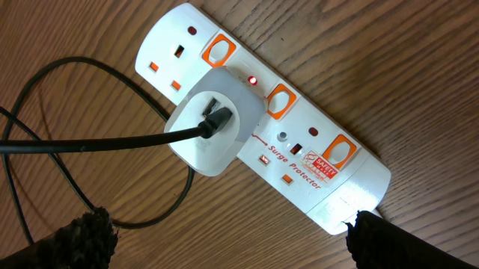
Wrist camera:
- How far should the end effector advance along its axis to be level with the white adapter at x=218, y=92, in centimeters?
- 6.6cm
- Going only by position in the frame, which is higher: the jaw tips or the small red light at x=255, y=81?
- the small red light at x=255, y=81
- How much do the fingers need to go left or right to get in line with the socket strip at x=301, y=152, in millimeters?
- 45mm to the right
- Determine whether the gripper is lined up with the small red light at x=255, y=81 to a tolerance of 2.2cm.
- no
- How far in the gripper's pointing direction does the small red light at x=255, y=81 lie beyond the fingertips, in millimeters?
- 95mm
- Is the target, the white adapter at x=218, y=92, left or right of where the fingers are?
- left
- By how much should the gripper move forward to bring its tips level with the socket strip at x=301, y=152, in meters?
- 0.079m
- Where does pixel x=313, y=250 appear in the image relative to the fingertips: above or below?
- below
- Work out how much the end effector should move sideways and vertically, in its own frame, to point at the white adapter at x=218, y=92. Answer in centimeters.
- 1.1cm to the left; 3.5cm up
